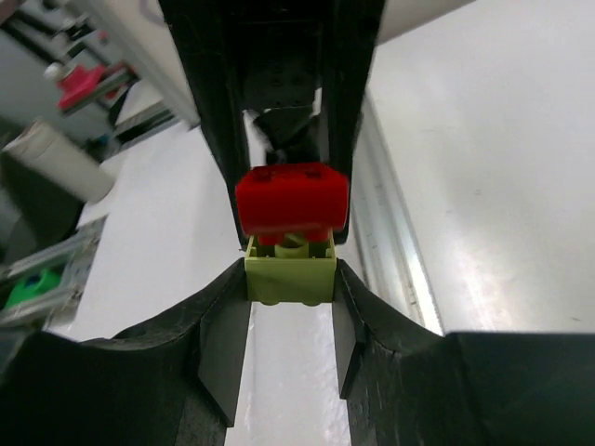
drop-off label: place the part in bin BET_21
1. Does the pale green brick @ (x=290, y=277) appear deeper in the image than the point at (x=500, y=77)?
No.
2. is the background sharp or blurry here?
the background is quite blurry.
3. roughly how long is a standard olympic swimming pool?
50 metres
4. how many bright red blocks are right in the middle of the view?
there's one bright red block in the middle.
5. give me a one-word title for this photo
grip
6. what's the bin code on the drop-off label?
the bin code is BET_21.
